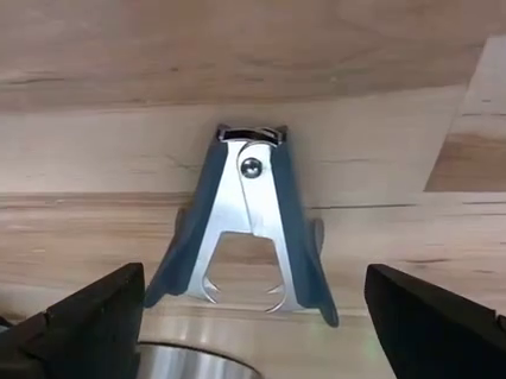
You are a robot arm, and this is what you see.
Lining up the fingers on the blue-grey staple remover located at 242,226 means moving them 0.2 inches left and 0.8 inches up.
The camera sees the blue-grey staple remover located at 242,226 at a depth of 3.8 inches.
